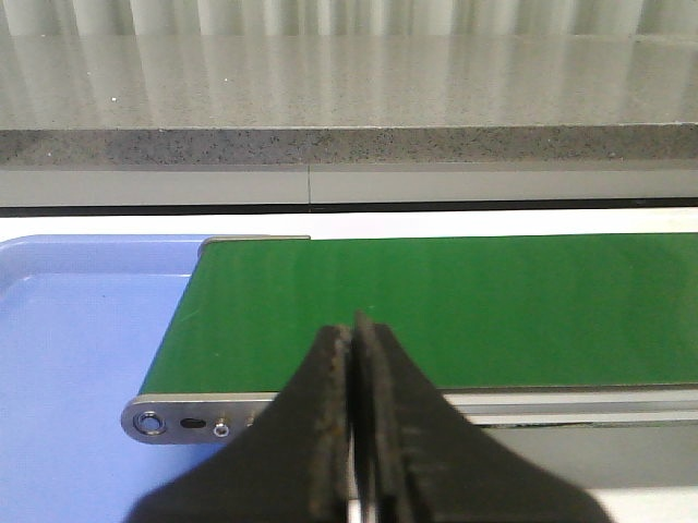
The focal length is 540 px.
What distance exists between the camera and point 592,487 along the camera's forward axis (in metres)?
0.303

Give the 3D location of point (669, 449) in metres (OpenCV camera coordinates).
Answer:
(0.192, 0.126, 0.325)

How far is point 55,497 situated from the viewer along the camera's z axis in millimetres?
287

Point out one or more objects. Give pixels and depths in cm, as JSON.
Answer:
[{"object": "blue plastic tray", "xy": [65, 361], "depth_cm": 37.6}]

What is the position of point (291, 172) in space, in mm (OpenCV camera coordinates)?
(-61, -71, 566)

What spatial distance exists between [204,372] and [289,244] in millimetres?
130

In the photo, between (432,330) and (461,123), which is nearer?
(432,330)

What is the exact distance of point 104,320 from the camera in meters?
0.414

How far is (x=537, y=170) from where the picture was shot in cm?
56.9

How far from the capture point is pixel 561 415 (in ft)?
0.897

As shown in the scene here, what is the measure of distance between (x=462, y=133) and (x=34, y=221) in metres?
0.451

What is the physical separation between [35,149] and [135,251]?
7.11 inches

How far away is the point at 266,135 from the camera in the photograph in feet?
1.765

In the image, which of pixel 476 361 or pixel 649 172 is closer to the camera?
pixel 476 361

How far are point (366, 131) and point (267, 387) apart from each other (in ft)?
1.091

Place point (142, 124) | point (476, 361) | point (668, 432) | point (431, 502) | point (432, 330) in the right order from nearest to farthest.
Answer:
point (431, 502) < point (476, 361) < point (432, 330) < point (668, 432) < point (142, 124)

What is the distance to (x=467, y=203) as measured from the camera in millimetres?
592

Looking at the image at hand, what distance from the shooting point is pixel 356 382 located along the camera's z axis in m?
0.103
